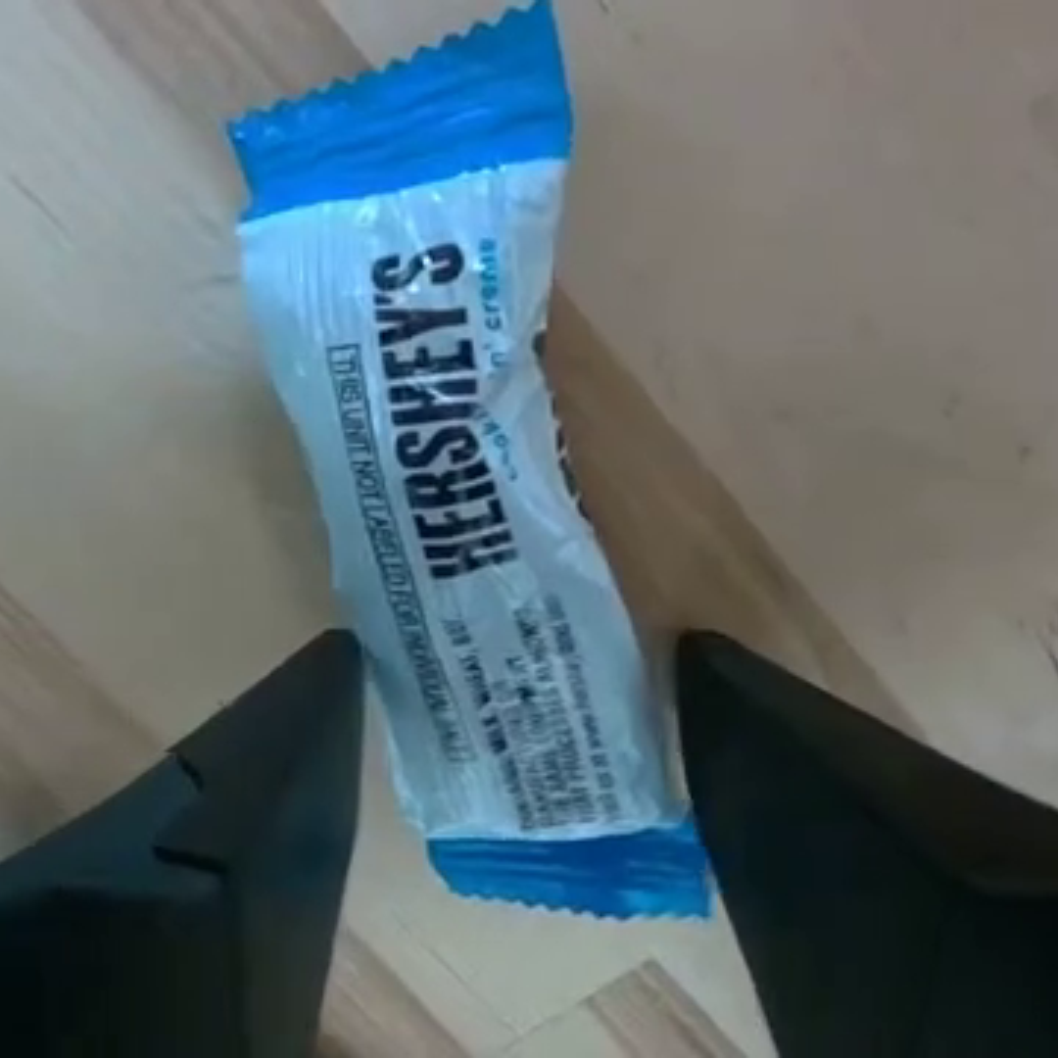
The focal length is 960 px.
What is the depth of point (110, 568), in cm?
11.3
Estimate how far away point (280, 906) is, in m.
0.069
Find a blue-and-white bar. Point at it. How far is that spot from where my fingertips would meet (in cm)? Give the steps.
Where the fingertips would meet: pixel (547, 685), depth ≈ 10.9 cm
Blue-and-white bar: pixel (465, 483), depth ≈ 9.0 cm
Ahead = object depth − fingertip depth = 9.0 − 10.9 = -1.9 cm
Right of the fingertips ≈ -0.9 cm
Down from the fingertips ≈ -2.2 cm
Straight-line distance = √(ahead² + right² + down²) = √((-1.9)² + (-0.9)² + (-2.2)²) = 3.0 cm
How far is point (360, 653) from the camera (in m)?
0.100
